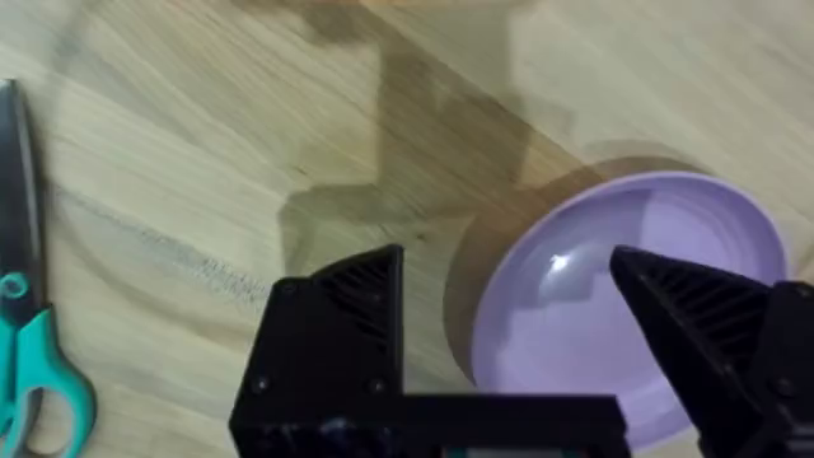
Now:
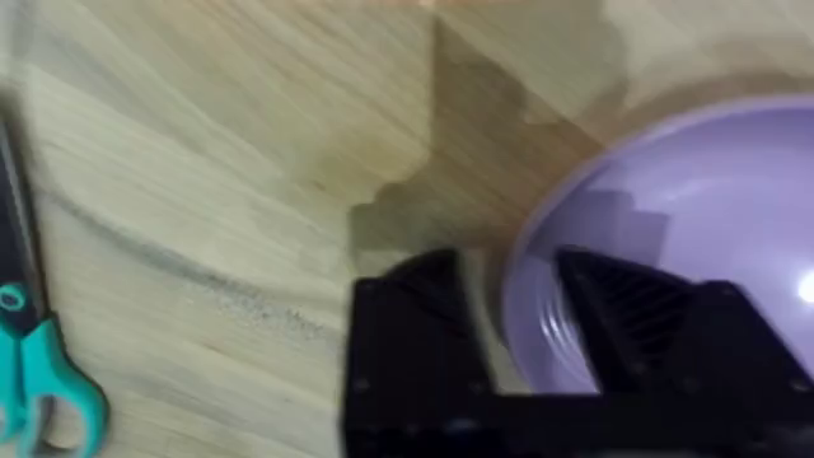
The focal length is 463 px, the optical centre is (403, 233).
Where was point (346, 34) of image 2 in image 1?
[321, 41]
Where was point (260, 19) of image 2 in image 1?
[250, 29]
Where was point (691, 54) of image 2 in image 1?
[595, 51]
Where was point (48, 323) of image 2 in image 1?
[45, 314]
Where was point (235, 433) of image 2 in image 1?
[222, 426]
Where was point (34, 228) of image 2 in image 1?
[41, 219]
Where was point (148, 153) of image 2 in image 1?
[151, 145]
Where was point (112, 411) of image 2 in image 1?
[100, 409]
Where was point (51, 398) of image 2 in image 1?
[40, 393]
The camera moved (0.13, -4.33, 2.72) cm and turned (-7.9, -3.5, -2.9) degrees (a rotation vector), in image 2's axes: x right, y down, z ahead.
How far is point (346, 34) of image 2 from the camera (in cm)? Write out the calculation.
Match in image 1: (321, 41)
Lens distortion: small
With the camera's turn undone = (321, 41) rotated by (7.9, 3.5, 2.9) degrees = (357, -40)
Parallax in y = -40 − 34 = -74 px
Pixels from centre = -40 − 233 = -273 px
Depth = (focal length × move down − pixels from centre × move ahead) / parallax = (463 × (-4.33) − (-273) × 2.72) / (-74) = (-2004.79 − (-742.56)) / (-74) = -1262.23 / (-74) = 17.1 cm
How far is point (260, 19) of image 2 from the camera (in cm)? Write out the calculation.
Match in image 1: (250, 29)
Lens distortion: small
With the camera's turn undone = (250, 29) rotated by (7.9, 3.5, 2.9) degrees = (283, -55)
Parallax in y = -55 − 19 = -74 px
Pixels from centre = -55 − 233 = -288 px
Depth = (focal length × move down − pixels from centre × move ahead) / parallax = (463 × (-4.33) − (-288) × 2.72) / (-74) = (-2004.79 − (-783.36)) / (-74) = -1221.43 / (-74) = 16.5 cm
